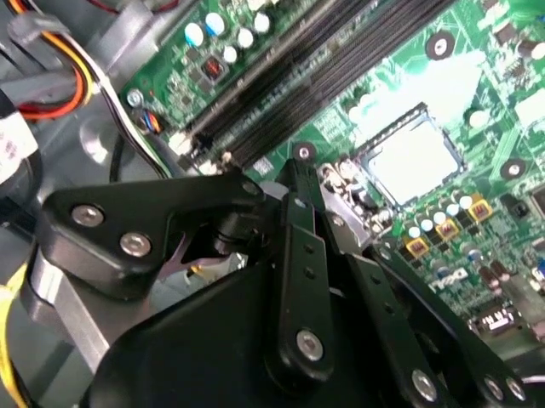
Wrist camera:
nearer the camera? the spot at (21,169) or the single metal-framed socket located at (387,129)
the single metal-framed socket located at (387,129)
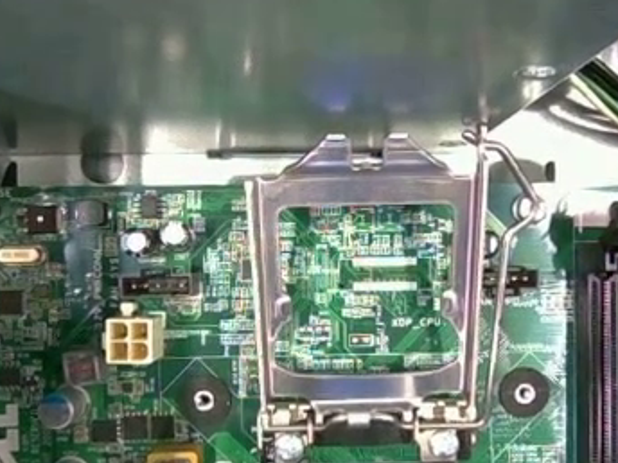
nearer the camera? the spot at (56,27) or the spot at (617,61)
the spot at (56,27)
